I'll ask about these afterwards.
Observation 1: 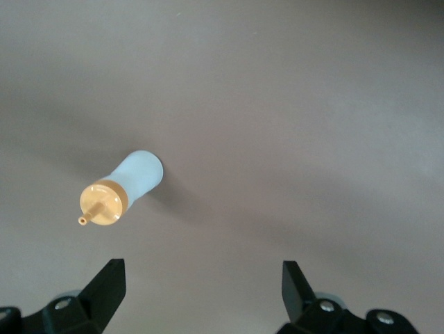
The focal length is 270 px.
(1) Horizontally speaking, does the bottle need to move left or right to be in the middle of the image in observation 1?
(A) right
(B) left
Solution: A
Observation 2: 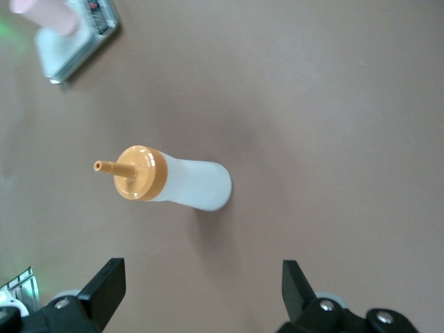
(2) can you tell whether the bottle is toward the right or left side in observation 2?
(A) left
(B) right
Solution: A
